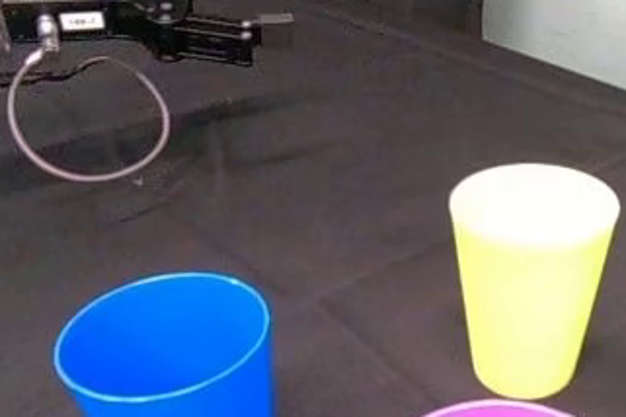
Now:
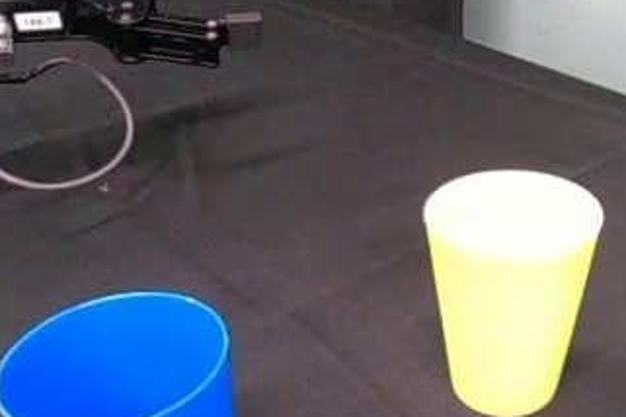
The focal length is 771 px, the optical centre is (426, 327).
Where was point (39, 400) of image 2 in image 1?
[97, 367]
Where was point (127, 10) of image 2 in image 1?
[166, 11]
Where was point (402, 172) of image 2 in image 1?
[425, 168]
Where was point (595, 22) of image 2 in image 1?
[613, 24]
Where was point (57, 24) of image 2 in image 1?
[100, 24]
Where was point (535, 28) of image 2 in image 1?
[553, 30]
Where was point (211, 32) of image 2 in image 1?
[245, 32]
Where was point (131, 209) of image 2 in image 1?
[165, 201]
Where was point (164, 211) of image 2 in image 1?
[197, 203]
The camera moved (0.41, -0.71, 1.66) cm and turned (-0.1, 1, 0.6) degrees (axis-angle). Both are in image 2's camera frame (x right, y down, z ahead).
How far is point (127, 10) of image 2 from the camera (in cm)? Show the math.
Same point in image 1: (166, 11)
Lens distortion: small
With the camera's turn undone = (166, 11) rotated by (0.1, -1, -0.6) degrees = (147, 10)
Parallax in x = 147 − 127 = 20 px
Pixels from centre = 147 − 426 = -279 px
Depth = (focal length × move right − pixels from centre × move ahead) / parallax = (771 × 0.41 − (-279) × 1.66) / 20 = (316.11 − (-463.14)) / 20 = 779.25 / 20 = 39.0 cm
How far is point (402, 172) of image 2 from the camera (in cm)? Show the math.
Same point in image 1: (425, 168)
Lens distortion: small
With the camera's turn undone = (425, 168) rotated by (0.1, -1, -0.6) degrees = (410, 167)
Parallax in x = 410 − 402 = 8 px, too small to triangulate
Depth by eye ≈ 48.3 cm
